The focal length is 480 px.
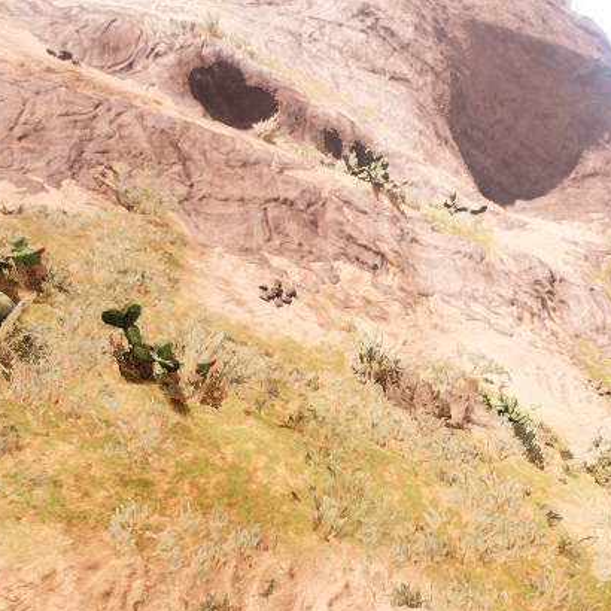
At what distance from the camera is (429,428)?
3.85 m

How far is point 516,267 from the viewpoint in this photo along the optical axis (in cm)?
786

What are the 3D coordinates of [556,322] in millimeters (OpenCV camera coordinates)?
(4133, 291, 7377)

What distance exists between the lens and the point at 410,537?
246cm

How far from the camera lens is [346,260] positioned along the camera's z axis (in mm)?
6504

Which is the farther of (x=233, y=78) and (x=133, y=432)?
(x=233, y=78)

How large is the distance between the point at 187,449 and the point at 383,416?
1.78 m

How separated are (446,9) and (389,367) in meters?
14.7

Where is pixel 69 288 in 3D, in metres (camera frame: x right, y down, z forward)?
(-1.89, -0.11, 4.21)

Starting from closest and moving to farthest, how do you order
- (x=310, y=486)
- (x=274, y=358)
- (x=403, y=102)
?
(x=310, y=486) < (x=274, y=358) < (x=403, y=102)

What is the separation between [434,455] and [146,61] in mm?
8697

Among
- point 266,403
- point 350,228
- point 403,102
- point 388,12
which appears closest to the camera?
point 266,403

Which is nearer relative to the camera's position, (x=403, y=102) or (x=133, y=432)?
(x=133, y=432)

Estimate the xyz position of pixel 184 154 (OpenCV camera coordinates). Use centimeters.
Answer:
(-155, -195, 682)

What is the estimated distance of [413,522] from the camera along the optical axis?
9.09 feet

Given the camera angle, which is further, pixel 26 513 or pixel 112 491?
pixel 112 491

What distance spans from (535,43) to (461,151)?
18.9ft

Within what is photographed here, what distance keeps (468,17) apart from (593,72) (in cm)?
509

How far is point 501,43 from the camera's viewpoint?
1541cm

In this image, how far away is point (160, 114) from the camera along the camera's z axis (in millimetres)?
7152

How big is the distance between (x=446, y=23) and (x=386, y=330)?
13067mm

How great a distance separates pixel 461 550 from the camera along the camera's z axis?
262 cm

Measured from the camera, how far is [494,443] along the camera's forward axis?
395 centimetres
